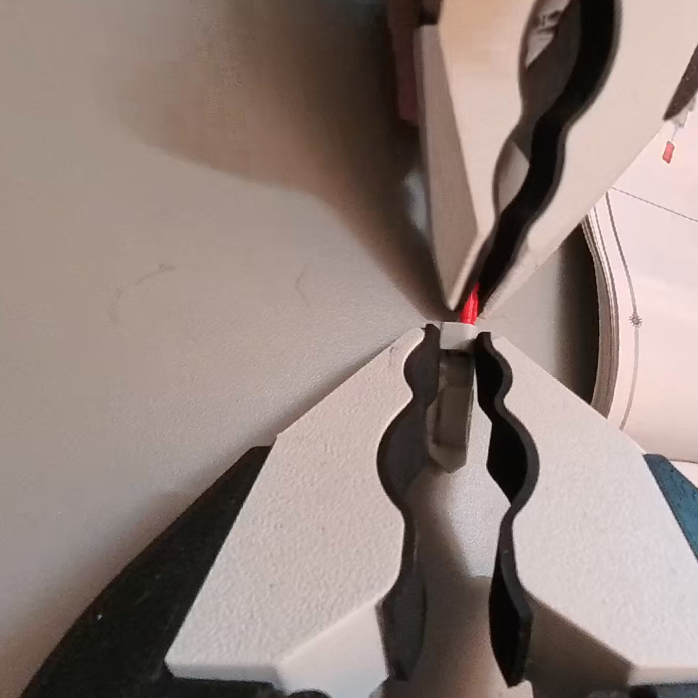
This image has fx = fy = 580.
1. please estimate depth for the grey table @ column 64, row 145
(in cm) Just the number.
15.0
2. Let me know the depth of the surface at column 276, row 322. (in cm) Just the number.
14.8
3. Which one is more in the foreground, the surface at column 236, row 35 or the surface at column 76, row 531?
surface at column 76, row 531
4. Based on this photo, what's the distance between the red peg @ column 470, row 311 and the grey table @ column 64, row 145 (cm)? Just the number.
10.1
